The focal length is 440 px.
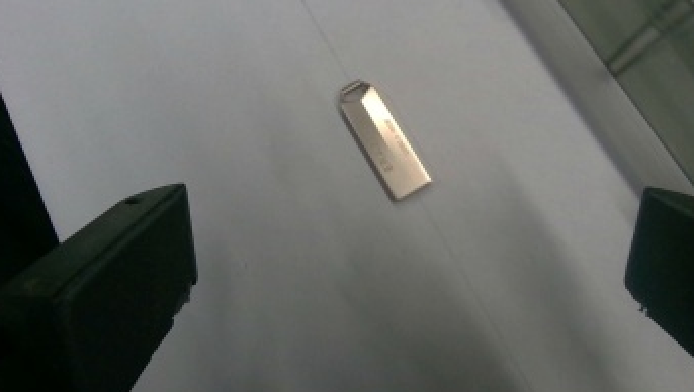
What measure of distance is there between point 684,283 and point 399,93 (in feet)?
0.289

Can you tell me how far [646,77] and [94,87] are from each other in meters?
0.169

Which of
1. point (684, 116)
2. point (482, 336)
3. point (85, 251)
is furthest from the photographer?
point (482, 336)

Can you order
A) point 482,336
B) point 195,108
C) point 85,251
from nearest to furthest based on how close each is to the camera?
point 85,251, point 482,336, point 195,108

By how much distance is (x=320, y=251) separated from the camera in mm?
134

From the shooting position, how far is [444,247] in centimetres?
12.9

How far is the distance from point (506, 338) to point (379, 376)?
0.124ft

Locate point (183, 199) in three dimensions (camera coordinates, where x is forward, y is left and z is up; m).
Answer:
(0.091, 0.033, -0.001)

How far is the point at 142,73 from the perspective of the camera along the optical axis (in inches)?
5.88

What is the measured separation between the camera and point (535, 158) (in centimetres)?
12.7

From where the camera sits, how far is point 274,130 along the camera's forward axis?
140 millimetres

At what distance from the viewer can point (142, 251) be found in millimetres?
76

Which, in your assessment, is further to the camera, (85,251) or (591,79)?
(591,79)

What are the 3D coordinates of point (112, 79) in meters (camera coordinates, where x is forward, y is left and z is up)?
(0.151, 0.079, 0.040)

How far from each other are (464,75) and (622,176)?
0.055 metres

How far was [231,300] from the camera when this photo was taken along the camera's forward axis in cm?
13.7

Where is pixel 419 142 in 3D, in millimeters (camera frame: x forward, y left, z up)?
(133, -22, 16)

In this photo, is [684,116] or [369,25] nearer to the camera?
[684,116]

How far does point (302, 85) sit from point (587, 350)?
0.114 metres

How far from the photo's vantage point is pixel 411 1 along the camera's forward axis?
138 mm

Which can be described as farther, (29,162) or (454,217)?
(29,162)

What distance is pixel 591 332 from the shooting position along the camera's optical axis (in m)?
0.120

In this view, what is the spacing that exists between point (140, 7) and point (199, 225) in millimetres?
80
